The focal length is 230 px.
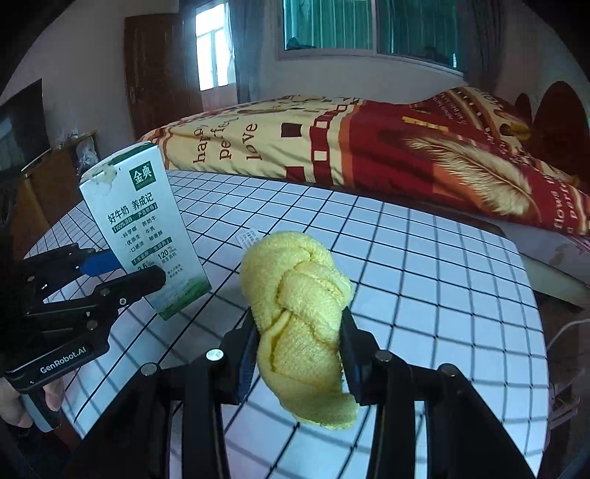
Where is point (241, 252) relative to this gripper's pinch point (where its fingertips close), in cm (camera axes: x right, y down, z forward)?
(-7.1, -3.7, 15.0)

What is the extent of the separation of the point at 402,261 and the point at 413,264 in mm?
14

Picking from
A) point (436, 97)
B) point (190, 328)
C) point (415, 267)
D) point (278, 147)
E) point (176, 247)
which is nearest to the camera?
point (176, 247)

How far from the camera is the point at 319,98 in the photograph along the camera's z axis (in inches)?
45.46

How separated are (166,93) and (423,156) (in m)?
2.512

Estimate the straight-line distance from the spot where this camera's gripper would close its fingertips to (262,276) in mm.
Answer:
44

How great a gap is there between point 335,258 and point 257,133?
35.8 centimetres

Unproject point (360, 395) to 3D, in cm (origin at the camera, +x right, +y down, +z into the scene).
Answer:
(2.1, 4.8, 6.3)

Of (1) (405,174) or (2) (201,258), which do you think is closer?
(2) (201,258)

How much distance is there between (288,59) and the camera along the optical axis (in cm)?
140.6

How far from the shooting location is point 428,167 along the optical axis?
0.343m

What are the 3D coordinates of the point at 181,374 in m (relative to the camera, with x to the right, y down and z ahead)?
(-0.043, 0.045, 0.067)

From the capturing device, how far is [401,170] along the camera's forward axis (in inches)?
14.42

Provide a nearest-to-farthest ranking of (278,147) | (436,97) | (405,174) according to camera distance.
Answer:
(405,174), (278,147), (436,97)

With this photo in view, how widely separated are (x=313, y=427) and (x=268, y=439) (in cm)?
3.4

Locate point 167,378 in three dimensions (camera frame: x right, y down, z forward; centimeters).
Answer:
(-4.8, 4.6, 6.3)

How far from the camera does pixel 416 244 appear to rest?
27.4 cm

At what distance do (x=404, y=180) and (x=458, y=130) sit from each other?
1.463ft

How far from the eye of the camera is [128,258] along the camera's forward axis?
0.115 meters

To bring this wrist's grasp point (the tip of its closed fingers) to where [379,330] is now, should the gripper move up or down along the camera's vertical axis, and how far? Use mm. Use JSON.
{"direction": "down", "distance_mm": 34}

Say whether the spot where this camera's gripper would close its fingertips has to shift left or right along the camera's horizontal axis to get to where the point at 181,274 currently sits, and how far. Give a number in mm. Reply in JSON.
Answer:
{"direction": "left", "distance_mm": 90}

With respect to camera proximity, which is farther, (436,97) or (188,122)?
(436,97)

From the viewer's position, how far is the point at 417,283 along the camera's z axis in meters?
0.225

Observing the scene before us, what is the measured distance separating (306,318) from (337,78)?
193.6 cm

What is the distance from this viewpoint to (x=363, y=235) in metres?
0.292

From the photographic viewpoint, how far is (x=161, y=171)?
109mm

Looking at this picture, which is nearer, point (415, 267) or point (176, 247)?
point (176, 247)
